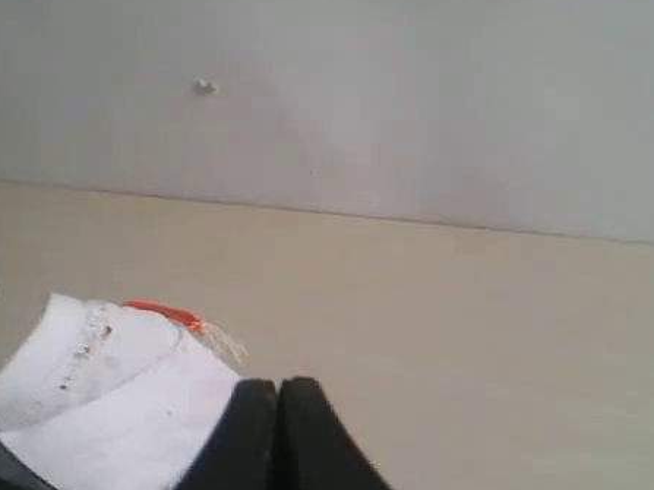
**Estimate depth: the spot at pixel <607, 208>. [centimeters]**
~57.7cm

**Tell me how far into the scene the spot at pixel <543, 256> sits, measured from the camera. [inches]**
~23.4in

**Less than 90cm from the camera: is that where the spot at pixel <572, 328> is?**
Yep

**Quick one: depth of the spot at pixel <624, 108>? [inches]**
~20.4in

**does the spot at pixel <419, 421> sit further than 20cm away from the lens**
Yep

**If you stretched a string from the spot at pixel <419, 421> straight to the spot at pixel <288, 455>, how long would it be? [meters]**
~0.392m

